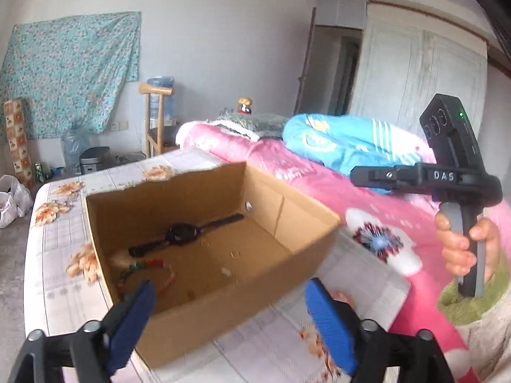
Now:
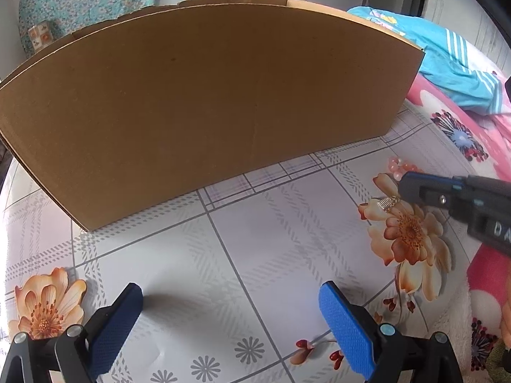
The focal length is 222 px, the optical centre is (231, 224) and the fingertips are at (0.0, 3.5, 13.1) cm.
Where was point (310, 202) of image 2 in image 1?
[274, 339]
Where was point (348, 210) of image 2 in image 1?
[294, 336]
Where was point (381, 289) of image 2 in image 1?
[318, 371]
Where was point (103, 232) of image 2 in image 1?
[160, 368]
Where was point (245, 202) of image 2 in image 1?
[240, 346]
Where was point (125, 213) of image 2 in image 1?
[174, 359]
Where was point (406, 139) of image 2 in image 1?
[331, 269]
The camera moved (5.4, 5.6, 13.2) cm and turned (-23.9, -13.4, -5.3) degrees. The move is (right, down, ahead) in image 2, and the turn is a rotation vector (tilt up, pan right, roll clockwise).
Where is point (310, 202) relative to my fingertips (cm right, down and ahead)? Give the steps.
Same point in image 1: (274, 339)
Lens distortion: too large to triangulate
Depth by eye ≈ 14.5 cm
Right of the camera ≈ 5.4 cm
Down from the camera ≈ -1.5 cm
Offset = (right, down, depth) - fingertips = (5.4, -1.5, 14.5) - (0.0, 3.5, 13.1) = (5.4, -5.0, 1.4) cm
Would closing now pinch that exact spot? no
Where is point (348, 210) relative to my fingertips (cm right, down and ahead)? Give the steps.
Same point in image 1: (294, 336)
Lens distortion: too large to triangulate
Depth by eye ≈ 14.2 cm
Right of the camera ≈ 8.3 cm
Down from the camera ≈ -1.0 cm
Offset = (right, down, depth) - fingertips = (8.3, -1.0, 14.2) - (0.0, 3.5, 13.1) = (8.3, -4.5, 1.1) cm
Would closing now pinch that exact spot? no
